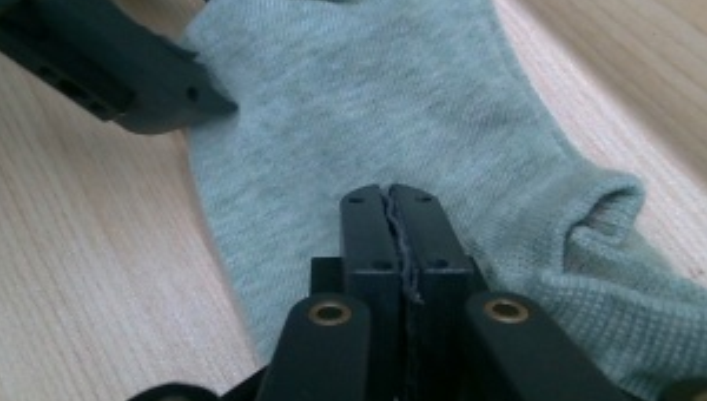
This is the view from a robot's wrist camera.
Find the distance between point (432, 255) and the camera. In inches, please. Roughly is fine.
Close to 3 inches.
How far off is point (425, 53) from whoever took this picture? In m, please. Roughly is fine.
0.10 meters.
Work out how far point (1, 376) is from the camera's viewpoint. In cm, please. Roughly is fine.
About 11 centimeters.
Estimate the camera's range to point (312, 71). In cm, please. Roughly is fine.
The depth is 10 centimeters.
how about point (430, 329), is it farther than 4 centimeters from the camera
yes
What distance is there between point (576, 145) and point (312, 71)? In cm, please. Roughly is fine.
~6 centimeters
